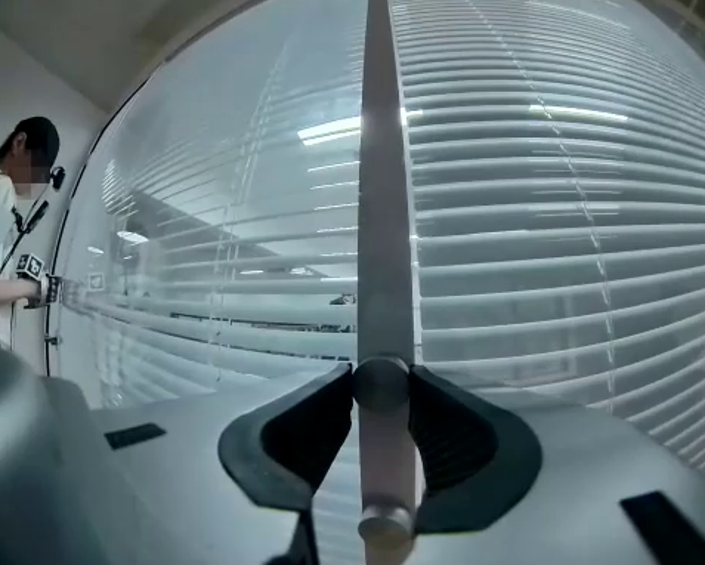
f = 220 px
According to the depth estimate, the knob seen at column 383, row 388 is one hundred nine millimetres from the camera.
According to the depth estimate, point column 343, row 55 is one hundred seventy-eight millimetres from the camera.
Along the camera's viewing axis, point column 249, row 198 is one hundred ninety-four millimetres out.
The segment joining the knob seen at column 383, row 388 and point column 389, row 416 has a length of seventeen millimetres.
